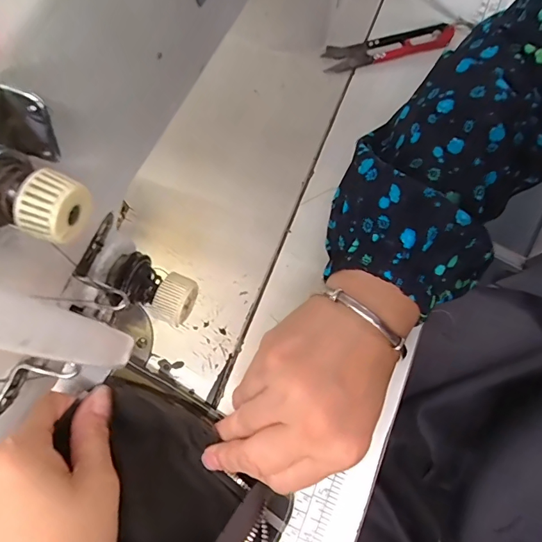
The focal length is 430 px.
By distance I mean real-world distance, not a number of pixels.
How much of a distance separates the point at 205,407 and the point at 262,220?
0.14m

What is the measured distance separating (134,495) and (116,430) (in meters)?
0.04

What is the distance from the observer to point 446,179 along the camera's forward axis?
0.829 feet

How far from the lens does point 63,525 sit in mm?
204

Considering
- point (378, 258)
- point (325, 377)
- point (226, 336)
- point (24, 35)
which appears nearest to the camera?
point (24, 35)

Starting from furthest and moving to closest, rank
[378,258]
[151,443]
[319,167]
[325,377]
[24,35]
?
[319,167] → [151,443] → [378,258] → [325,377] → [24,35]

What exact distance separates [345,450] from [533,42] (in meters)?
0.25

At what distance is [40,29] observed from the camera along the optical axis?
0.10 m

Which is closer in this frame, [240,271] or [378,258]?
[378,258]

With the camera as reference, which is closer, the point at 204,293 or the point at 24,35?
the point at 24,35

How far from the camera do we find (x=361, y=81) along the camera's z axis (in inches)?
13.62

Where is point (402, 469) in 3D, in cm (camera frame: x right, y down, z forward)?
(14.9, 22.5, 48.5)

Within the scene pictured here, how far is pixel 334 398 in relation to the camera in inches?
8.42

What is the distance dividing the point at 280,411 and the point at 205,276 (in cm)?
12.2

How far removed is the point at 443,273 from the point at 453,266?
0.01m

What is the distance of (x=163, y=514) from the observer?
0.25 meters

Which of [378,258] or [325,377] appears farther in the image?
[378,258]

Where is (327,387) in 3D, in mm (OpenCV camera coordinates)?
(28, 58, 214)

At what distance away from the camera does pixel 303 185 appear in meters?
0.32

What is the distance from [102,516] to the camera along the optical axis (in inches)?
8.52

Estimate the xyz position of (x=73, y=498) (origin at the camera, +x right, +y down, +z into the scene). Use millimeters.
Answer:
(-98, 113, 213)

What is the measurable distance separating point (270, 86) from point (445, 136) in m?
0.15

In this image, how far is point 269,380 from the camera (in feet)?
0.72
